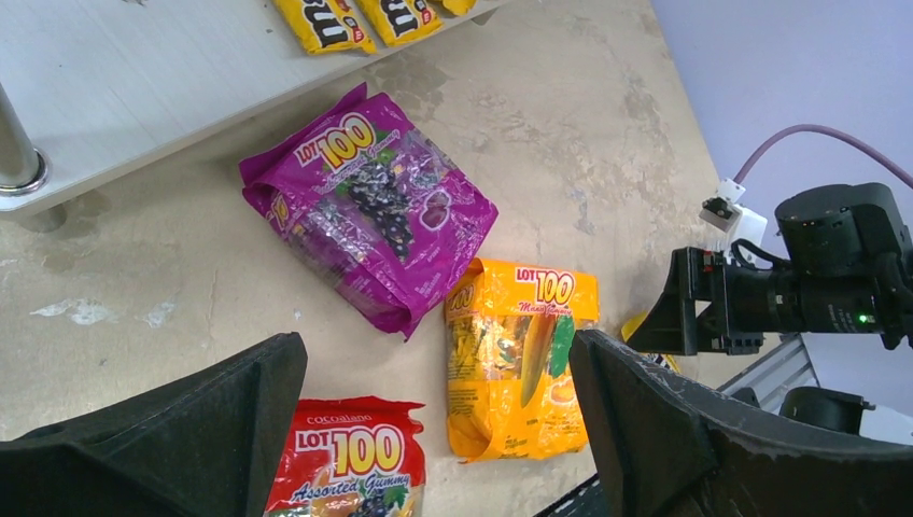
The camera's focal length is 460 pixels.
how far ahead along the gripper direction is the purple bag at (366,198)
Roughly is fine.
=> The purple bag at (366,198) is 19 cm ahead.
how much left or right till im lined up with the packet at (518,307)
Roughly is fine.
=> Close to 5 cm to the right.
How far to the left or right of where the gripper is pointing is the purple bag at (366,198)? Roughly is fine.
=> It comes to 7 cm to the left.
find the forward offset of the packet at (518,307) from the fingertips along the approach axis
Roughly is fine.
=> Close to 14 cm.
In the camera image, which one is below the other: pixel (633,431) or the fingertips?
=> In the camera image, pixel (633,431) is below the fingertips.
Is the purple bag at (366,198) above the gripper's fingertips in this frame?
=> Yes.
